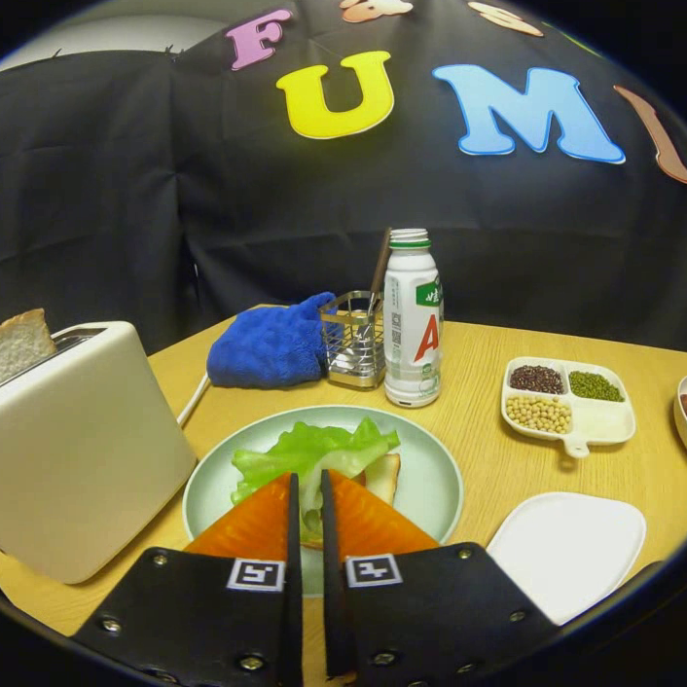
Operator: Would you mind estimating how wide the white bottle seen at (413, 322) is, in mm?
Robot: 59 mm
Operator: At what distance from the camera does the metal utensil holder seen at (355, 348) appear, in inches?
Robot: 15.1 in
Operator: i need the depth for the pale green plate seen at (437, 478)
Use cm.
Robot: 20.9 cm
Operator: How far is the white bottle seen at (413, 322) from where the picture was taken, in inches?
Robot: 11.5 in
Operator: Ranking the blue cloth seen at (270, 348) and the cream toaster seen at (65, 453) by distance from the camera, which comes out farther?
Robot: the blue cloth
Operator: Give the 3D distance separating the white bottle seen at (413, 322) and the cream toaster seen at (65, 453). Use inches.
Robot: 12.2 in
